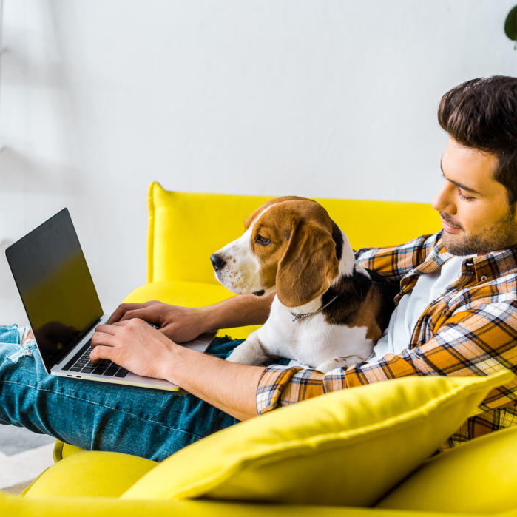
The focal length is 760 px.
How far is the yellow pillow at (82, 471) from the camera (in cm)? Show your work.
Edge pixels: (24, 495), (156, 463)
Actual size: about 23.3 cm
Size in pixels = sqrt((156 - 24)^2 + (495 - 463)^2) = 136 px
Depth = focal length * actual size / size in pixels = 760 * 23.3 / 136 = 130.2 cm
